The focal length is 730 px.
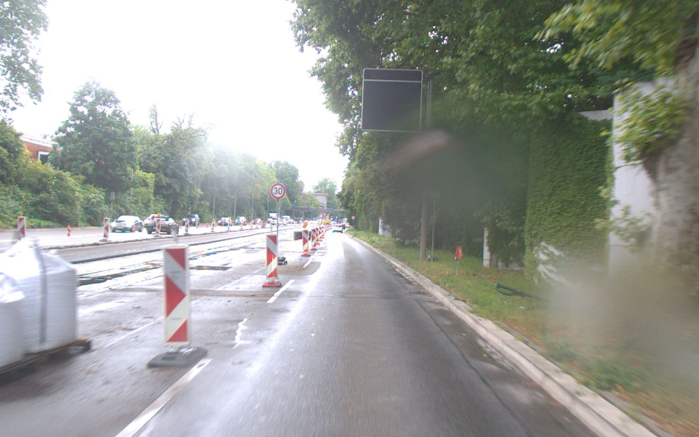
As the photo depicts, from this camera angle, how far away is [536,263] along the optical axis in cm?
1894

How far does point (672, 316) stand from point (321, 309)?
22.2ft

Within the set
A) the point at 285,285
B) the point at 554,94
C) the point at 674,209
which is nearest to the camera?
the point at 674,209

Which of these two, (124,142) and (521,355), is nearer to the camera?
(521,355)

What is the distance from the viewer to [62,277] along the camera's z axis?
8.24m

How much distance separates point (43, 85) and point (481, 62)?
31054 millimetres

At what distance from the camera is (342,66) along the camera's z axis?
119 feet

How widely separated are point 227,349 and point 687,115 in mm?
6126

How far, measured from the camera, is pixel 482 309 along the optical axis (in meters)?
12.0

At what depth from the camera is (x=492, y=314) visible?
38.0 ft

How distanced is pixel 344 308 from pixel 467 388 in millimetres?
6467

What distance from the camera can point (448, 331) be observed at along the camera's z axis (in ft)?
35.3

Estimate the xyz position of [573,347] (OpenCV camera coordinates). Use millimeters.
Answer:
(2421, 1329, 7823)

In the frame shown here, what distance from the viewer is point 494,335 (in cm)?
982

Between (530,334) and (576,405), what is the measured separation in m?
3.59

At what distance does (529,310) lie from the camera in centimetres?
1201

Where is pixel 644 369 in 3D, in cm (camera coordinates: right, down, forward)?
(269, 131, 654)

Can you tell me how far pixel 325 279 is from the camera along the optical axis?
804 inches

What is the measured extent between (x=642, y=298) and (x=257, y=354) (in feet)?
15.3

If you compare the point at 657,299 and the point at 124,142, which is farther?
the point at 124,142

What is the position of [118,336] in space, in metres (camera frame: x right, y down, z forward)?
(-3.10, 1.51, 9.97)

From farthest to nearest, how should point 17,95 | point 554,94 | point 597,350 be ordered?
point 17,95 → point 554,94 → point 597,350

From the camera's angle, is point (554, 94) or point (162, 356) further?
point (554, 94)
